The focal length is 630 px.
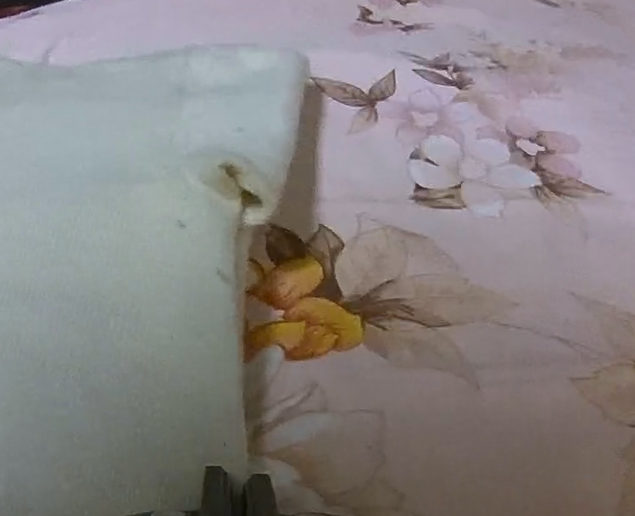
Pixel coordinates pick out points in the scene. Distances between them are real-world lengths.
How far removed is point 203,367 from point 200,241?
0.039m

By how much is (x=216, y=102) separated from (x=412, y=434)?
150mm

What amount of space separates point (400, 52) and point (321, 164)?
0.443 ft

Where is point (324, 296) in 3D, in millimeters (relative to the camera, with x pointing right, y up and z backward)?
(2, -13, -222)

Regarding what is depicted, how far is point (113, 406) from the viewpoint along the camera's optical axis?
0.510 feet

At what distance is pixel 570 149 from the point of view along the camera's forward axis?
0.966ft

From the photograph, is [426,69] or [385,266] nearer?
[385,266]

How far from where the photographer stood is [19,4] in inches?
44.94

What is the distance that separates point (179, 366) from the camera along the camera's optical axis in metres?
0.163

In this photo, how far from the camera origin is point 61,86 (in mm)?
289

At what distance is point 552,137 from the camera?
0.302m

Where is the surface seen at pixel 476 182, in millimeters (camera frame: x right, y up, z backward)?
(71, 34, -275)

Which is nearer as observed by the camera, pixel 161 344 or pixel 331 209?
pixel 161 344

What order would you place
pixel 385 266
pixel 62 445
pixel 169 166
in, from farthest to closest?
pixel 385 266
pixel 169 166
pixel 62 445

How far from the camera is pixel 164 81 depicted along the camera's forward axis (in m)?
0.291

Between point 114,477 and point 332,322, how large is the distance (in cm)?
9.4

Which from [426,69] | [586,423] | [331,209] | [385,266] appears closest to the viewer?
[586,423]

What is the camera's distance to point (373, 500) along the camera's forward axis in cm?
16.2

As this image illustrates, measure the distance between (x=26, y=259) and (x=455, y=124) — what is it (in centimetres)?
21.7

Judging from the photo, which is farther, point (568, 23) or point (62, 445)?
point (568, 23)

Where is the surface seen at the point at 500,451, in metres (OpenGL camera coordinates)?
(0.054, -0.054, -0.172)

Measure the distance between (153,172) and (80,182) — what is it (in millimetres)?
25

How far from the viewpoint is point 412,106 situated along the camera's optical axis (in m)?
0.327
